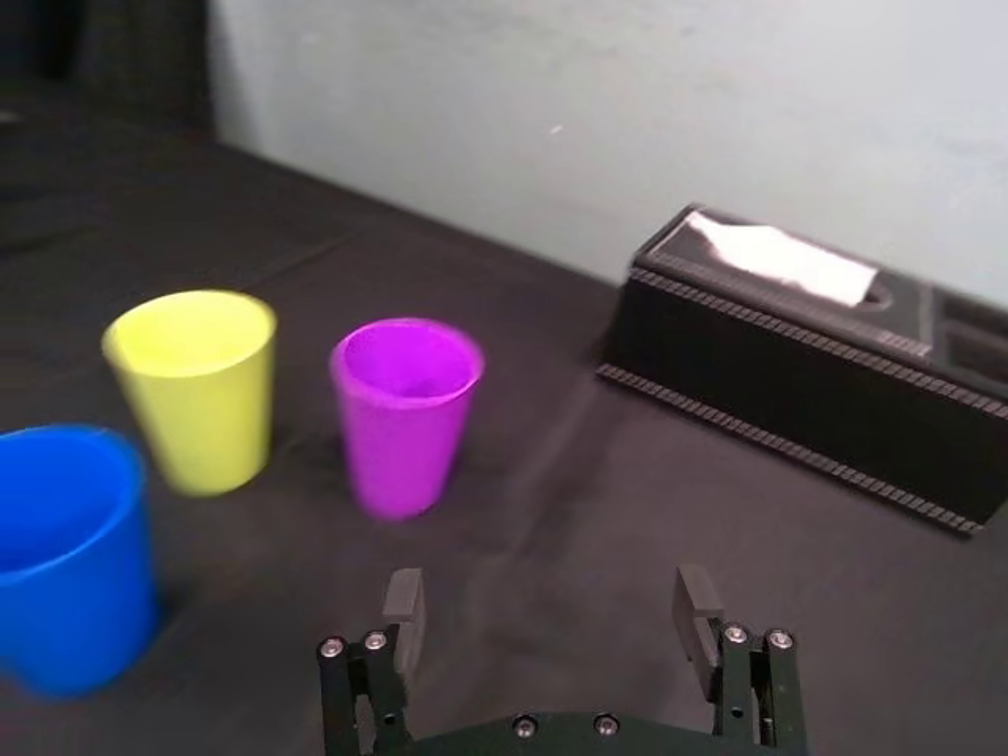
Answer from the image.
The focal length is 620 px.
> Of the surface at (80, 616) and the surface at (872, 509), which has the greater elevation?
It's the surface at (80, 616).
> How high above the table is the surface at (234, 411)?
Its height is 2.2 inches.
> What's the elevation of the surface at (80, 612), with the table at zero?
It's 2.1 inches up.
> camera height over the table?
It's 9.7 inches up.
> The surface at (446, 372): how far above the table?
Its height is 2.4 inches.
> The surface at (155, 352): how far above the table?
It's 2.4 inches up.
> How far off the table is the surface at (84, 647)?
Its height is 1.3 inches.
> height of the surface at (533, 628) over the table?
Its height is 0.0 inches.
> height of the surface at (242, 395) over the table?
Its height is 2.4 inches.
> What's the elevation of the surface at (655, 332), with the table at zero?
Its height is 2.0 inches.
